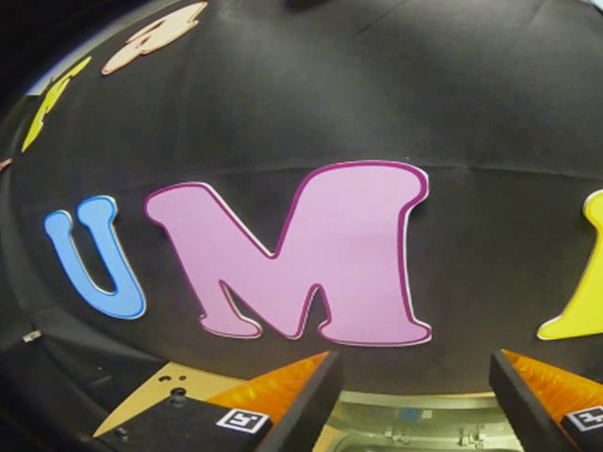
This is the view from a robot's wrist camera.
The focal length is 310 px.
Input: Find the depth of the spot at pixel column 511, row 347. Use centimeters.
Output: 32.2 cm.
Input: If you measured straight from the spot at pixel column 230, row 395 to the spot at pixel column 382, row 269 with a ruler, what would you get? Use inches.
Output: 10.3 in.
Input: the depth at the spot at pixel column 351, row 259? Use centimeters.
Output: 33.7 cm.
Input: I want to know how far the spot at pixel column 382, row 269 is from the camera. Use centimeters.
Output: 33.0 cm.
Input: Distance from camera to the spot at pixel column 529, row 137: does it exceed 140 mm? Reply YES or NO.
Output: YES.
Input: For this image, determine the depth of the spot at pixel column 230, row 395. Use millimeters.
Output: 102 mm.
